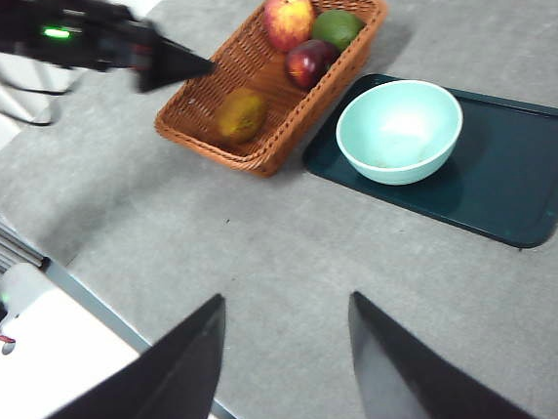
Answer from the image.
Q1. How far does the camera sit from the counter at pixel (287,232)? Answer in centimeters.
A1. around 47.3 centimetres

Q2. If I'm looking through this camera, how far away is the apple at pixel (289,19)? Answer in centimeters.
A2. around 57.0 centimetres

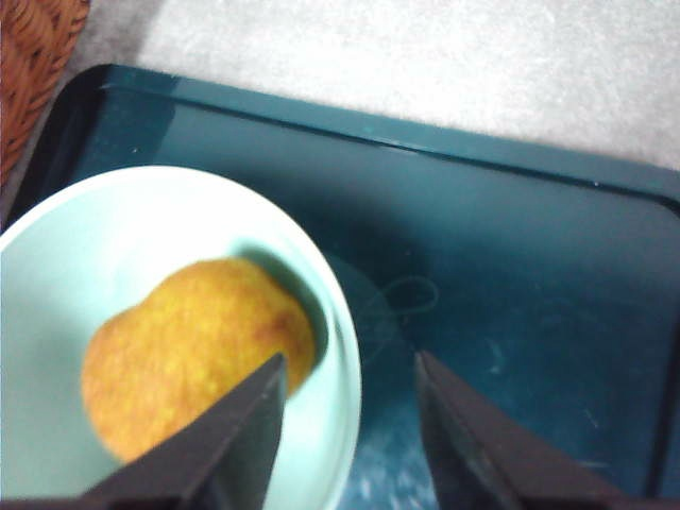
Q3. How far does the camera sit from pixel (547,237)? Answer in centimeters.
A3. around 16.4 centimetres

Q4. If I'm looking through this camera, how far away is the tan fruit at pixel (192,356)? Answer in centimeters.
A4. around 13.5 centimetres

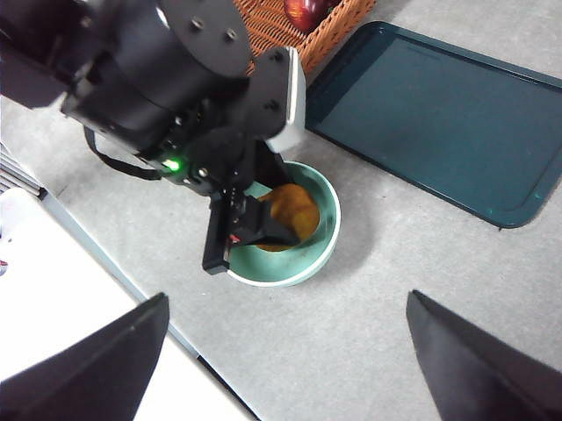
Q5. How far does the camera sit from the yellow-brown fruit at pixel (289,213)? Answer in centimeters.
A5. around 33.3 centimetres

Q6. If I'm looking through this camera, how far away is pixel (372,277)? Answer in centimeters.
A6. around 35.6 centimetres

